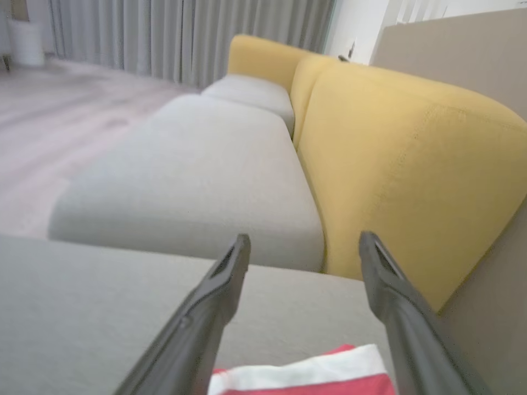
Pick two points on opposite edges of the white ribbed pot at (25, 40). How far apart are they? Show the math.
Real size ≈ 35.5 cm
Endpoints: (24, 21), (28, 66)
Size in pixels = sqrt((28 - 24)^2 + (66 - 21)^2) = 45 px
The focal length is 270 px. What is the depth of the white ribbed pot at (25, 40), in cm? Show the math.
Depth = focal length * real size / size in pixels = 270 * 35.5 / 45 = 213.0 cm
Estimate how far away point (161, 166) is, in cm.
61.9
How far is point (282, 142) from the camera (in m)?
1.02
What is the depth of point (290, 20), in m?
2.95
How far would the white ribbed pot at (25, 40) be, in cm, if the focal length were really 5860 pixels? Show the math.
Depth = focal length * real size / size in pixels = 5860 * 35.5 / 45 = 4622.9 cm
